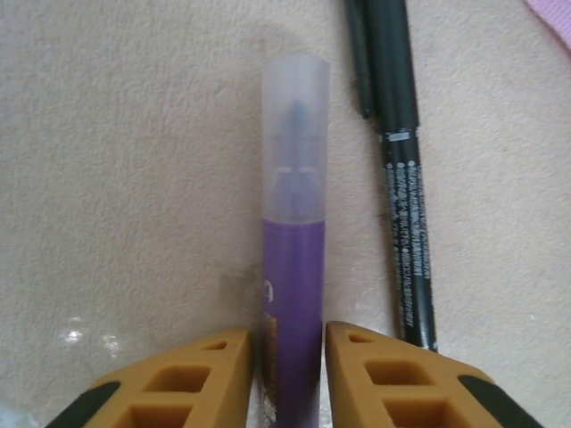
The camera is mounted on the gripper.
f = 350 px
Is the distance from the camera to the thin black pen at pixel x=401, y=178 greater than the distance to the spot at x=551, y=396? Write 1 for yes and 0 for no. 0
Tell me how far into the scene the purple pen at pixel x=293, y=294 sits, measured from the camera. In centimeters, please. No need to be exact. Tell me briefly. The camera is 8 cm from the purple pen at pixel x=293, y=294.
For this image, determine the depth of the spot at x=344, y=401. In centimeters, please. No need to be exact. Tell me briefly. It's 7 cm away.
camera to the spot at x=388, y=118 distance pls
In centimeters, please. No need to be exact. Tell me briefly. It's about 8 cm away.
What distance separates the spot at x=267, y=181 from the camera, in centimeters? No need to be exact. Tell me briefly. Maybe 8 cm.
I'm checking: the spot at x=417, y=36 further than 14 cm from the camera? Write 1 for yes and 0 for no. 0
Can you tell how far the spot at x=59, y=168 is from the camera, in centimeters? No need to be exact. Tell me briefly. Roughly 8 cm from the viewpoint.
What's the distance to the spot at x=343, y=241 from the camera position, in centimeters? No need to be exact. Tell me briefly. Somewhere near 9 cm.
